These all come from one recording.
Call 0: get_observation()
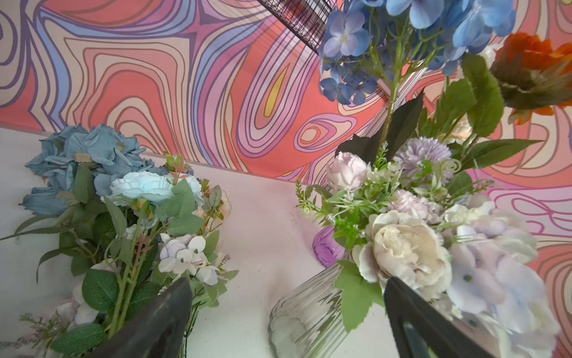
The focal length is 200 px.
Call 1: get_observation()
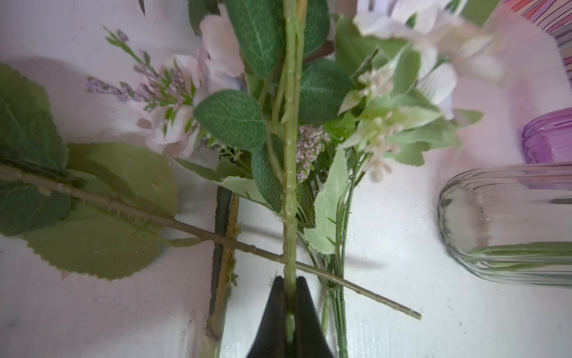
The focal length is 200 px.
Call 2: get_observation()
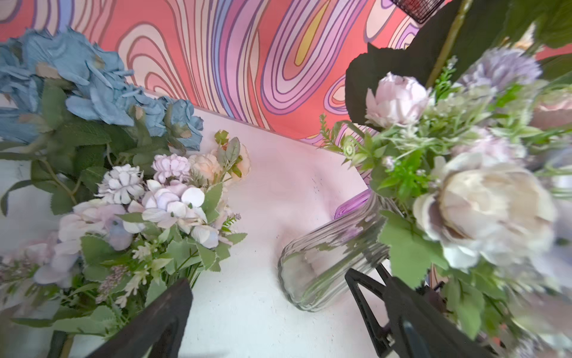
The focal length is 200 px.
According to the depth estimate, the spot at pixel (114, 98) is 9 in from the camera.
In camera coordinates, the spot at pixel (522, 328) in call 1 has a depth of 9 in.
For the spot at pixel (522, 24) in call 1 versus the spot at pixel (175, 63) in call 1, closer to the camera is the spot at pixel (175, 63) in call 1.
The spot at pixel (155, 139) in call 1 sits 4 in from the camera.
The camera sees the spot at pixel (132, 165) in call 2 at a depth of 9 in.
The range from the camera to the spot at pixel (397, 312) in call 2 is 3 in.
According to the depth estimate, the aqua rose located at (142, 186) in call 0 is 10 in from the camera.
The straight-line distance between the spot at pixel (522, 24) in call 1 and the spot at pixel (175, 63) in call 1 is 27 in.
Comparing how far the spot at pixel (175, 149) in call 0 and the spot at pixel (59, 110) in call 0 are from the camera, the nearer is the spot at pixel (59, 110) in call 0.
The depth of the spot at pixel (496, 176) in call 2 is 4 in.
